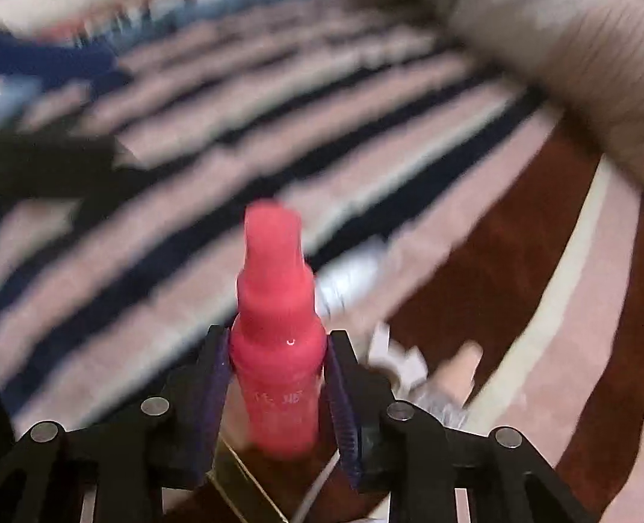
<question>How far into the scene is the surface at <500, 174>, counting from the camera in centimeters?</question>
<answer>30.5</answer>
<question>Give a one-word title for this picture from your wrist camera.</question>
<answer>Grasp</answer>
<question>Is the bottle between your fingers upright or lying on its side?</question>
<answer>Upright</answer>
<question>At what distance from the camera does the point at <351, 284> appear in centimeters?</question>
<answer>20.6</answer>
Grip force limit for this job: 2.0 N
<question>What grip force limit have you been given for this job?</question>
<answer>2.0 N</answer>
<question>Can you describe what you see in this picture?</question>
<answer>Two dark gripper fingers are around a small pinkish-red bottle above a striped fabric with a few small items lying on it.</answer>
